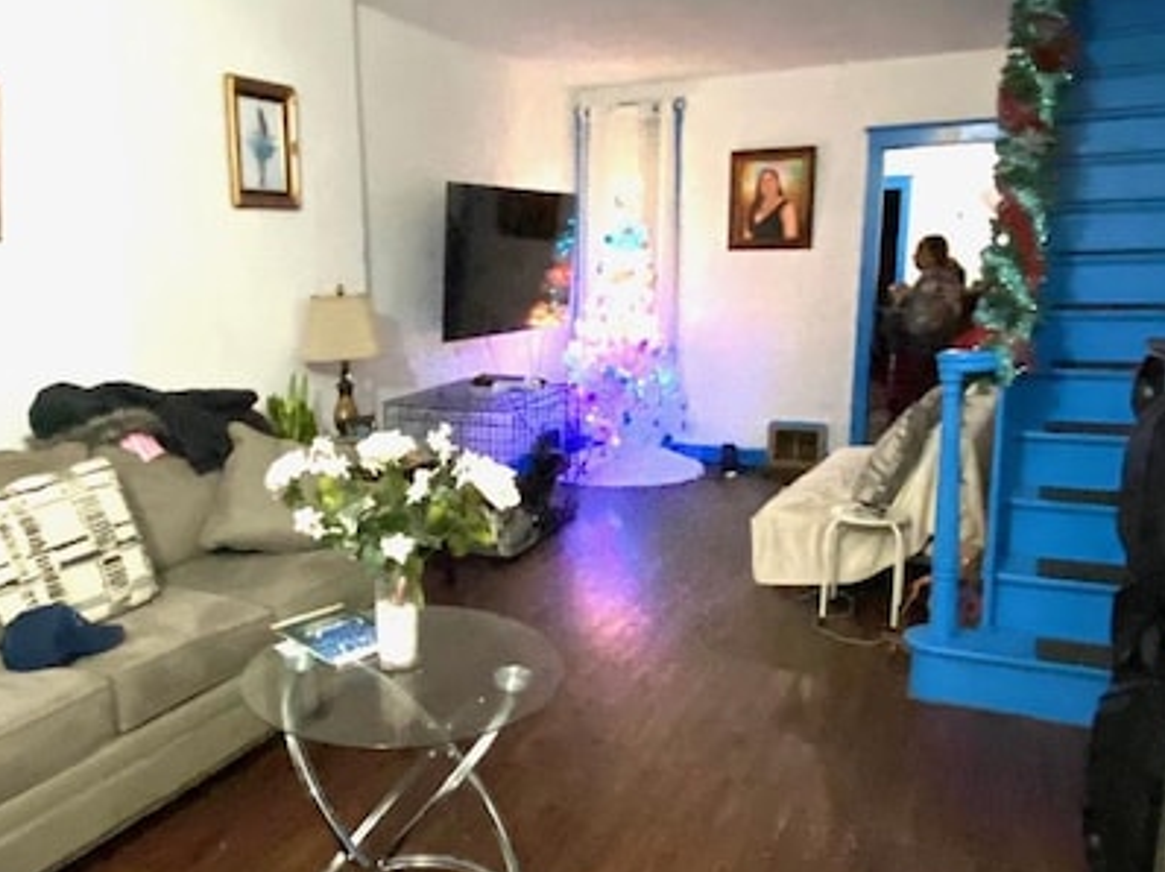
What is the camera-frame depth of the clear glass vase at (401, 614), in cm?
220.1
